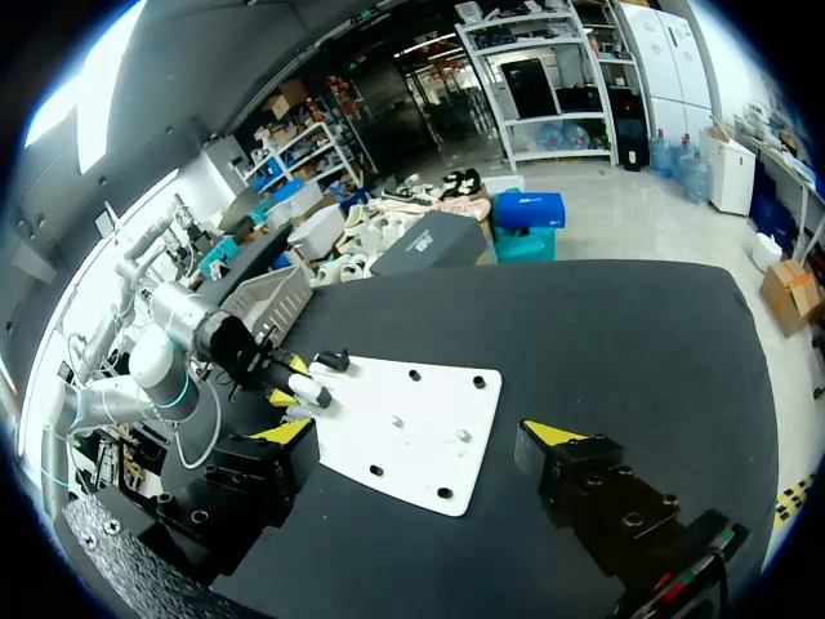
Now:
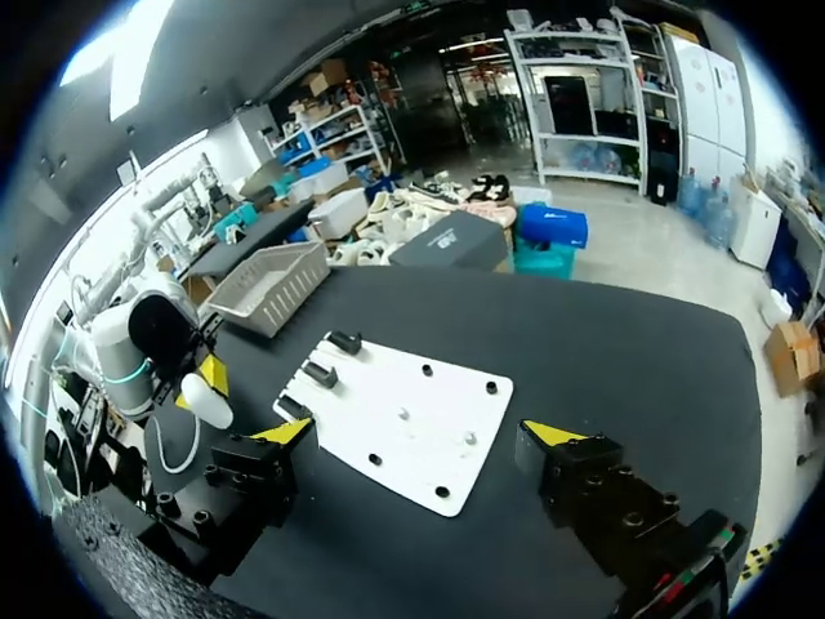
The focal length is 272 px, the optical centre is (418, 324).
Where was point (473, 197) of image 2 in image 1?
[446, 196]
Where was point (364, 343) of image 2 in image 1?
[351, 358]
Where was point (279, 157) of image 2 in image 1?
[252, 186]
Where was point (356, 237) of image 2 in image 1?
[337, 254]
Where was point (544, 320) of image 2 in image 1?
[525, 307]
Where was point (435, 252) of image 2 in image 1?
[414, 256]
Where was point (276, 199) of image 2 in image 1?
[255, 228]
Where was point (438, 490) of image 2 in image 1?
[441, 492]
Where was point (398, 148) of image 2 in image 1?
[368, 159]
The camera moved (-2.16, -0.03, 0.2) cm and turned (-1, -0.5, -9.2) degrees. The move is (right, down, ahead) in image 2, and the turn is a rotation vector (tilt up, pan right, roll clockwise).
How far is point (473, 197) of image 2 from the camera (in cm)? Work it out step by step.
In image 1: (446, 196)
Lens distortion: too large to triangulate
Estimated depth ≈ 117.7 cm
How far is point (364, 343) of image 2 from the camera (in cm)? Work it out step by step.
In image 1: (351, 358)
Lens distortion: small
Without the rotation = (351, 358) rotated by (1, 0.5, 9.2) degrees = (349, 342)
Disparity in x = 349 − 364 = -15 px
Pixels from centre = 349 − 418 = -69 px
Depth = (focal length × move right − pixels from centre × move ahead) / disparity = (272 × (-2.16) − (-69) × 0.2) / (-15) = (-587.52 − (-13.8)) / (-15) = -573.72 / (-15) = 38.2 cm
